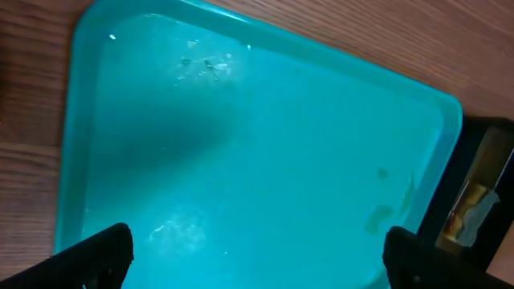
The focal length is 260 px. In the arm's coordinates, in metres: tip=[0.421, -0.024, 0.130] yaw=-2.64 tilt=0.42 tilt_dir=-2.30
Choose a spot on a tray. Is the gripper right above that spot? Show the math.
Tray: at (254, 145)
Where the gripper would land: (192, 138)
Gap right in the picture ≈ 0.055 m
Gap up in the picture ≈ -0.013 m
Picture right, in the arm's axes = (cos(yaw), sin(yaw)) = (cos(-2.64), sin(-2.64)) = (-0.877, -0.481)
Picture up, in the arm's axes = (-sin(yaw), cos(yaw)) = (0.481, -0.877)
Move = gap right * picture right + gap up * picture up = 0.055 * (-0.877, -0.481) + (-0.013) * (0.481, -0.877) = (-0.054, -0.015) m
Target = tip + move = (0.421, -0.024) + (-0.054, -0.015) = (0.367, -0.039) m
Length of the move = sqrt((-0.054)^2 + (-0.015)^2) = 0.056 m
Lined up (within 0.02 m)? 0.056 >= 0.02, so no
